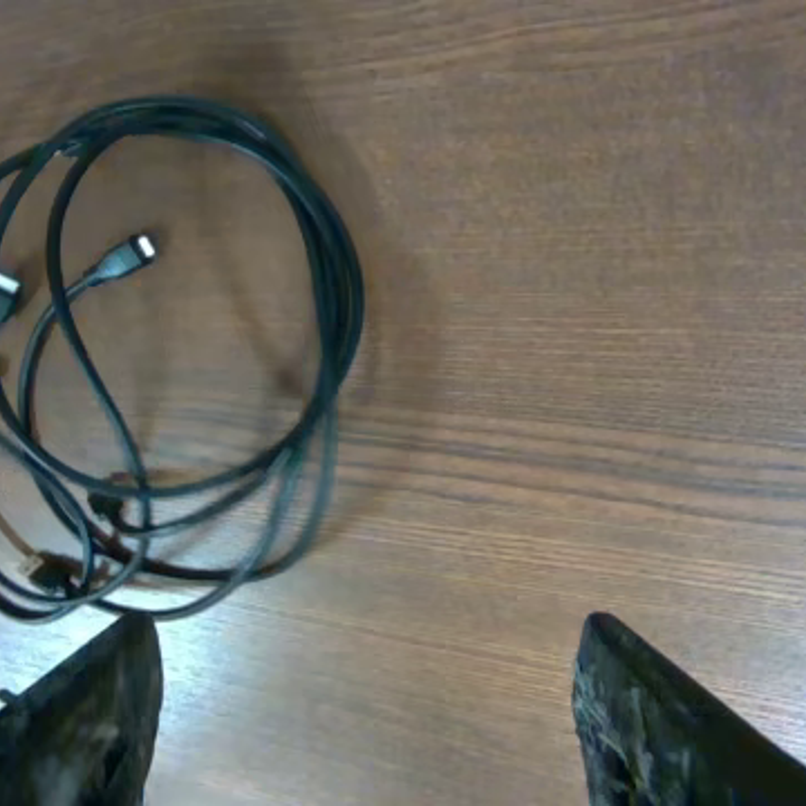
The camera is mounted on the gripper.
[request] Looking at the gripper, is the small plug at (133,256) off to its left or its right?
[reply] left
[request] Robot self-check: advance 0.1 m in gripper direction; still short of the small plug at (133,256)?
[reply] yes
